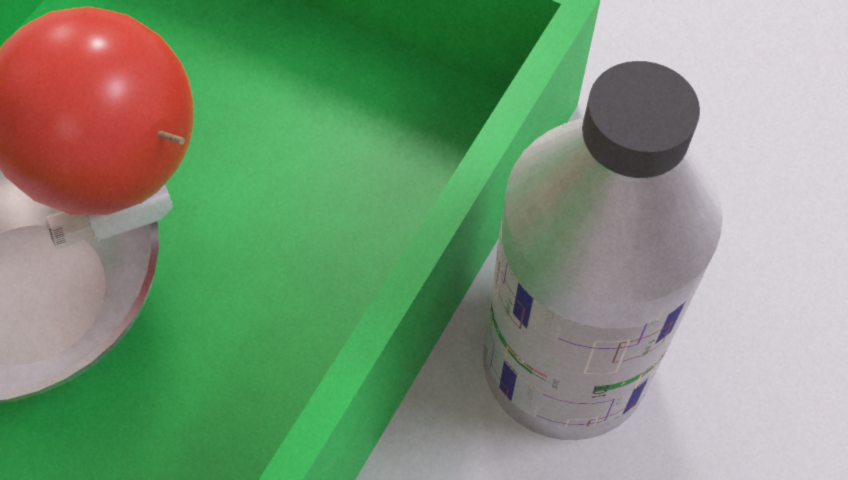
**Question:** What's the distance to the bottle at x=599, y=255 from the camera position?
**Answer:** 13.0 inches

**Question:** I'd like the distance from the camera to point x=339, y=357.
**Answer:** 14.9 inches

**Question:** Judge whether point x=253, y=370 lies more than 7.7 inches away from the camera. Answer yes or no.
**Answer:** yes

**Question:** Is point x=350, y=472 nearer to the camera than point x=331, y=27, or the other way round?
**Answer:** point x=350, y=472

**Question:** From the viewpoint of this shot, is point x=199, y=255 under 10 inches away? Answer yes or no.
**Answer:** no

